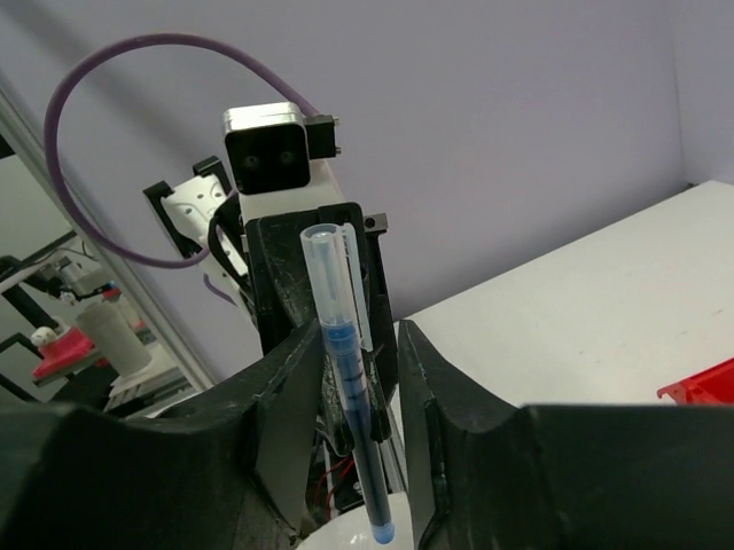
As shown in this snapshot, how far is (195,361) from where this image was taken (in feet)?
2.65

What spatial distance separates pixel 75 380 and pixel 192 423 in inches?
73.82

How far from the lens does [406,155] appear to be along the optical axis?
0.76 meters

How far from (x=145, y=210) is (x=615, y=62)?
2.709ft

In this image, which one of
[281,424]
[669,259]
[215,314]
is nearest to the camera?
[281,424]

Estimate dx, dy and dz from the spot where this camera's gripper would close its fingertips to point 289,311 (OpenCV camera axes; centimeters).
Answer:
(-3.5, -0.1, 6.0)

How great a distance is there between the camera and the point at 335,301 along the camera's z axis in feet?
0.43

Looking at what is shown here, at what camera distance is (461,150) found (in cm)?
77.5

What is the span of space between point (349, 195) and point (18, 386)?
1547 mm

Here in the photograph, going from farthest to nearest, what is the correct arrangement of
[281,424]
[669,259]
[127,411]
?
[127,411] → [669,259] → [281,424]

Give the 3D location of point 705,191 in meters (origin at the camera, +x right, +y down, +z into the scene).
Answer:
(0.591, -0.144, 0.800)

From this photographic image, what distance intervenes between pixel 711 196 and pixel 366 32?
655 millimetres

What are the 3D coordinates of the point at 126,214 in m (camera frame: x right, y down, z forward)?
(-0.394, -0.090, 0.703)

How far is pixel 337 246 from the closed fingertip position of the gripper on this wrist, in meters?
0.03

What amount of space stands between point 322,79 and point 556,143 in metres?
0.43

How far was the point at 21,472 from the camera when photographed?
0.03m

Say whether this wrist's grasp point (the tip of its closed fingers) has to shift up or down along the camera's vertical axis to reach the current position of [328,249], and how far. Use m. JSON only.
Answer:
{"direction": "up", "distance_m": 0.025}

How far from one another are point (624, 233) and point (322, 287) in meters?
0.80

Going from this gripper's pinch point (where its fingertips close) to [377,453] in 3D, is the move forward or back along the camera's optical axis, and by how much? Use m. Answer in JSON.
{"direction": "forward", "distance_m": 0.019}

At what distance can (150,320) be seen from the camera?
763 millimetres

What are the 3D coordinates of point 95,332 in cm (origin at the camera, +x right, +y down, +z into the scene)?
(-64.2, 13.9, 101.7)

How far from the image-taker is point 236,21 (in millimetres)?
632

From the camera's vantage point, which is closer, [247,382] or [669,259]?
[247,382]

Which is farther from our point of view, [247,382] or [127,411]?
[127,411]

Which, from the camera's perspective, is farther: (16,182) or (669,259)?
(16,182)

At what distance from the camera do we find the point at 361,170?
753 millimetres

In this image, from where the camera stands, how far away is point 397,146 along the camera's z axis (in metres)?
0.75
